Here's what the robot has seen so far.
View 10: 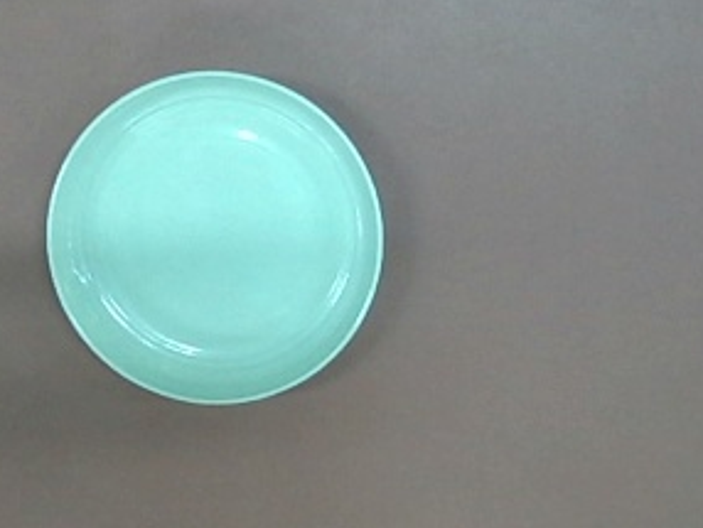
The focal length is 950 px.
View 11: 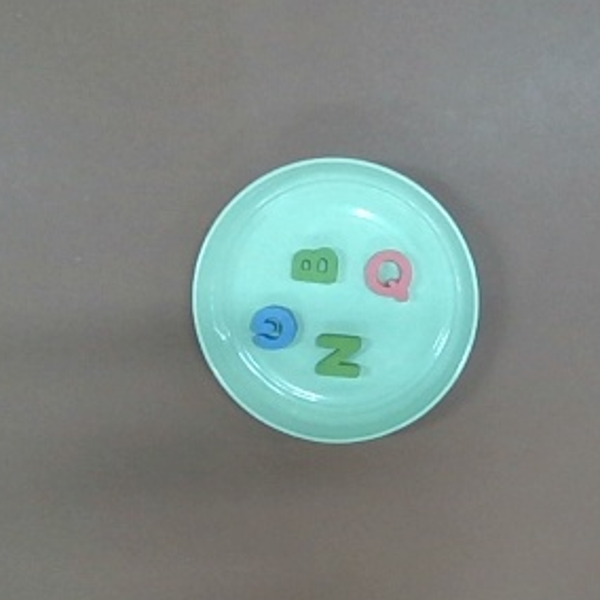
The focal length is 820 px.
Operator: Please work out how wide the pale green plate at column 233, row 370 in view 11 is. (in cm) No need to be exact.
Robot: 20cm
